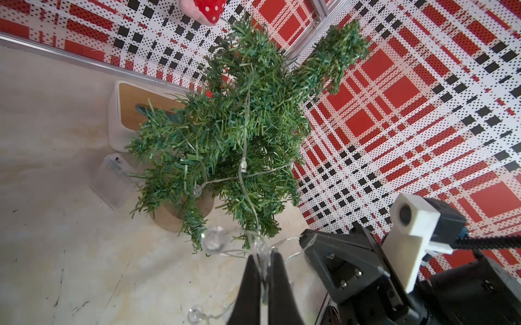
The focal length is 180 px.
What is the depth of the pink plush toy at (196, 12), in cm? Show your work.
Actual span ≈ 7.8 cm
Opposite edges: (183, 12), (221, 12)
Span in pixels = 221 − 183 = 38 px
Depth = focal length × actual span ÷ span in pixels = 180 × 7.8 ÷ 38 = 36.9 cm
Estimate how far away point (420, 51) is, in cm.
54.6
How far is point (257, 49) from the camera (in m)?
0.206
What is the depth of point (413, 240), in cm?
17.4
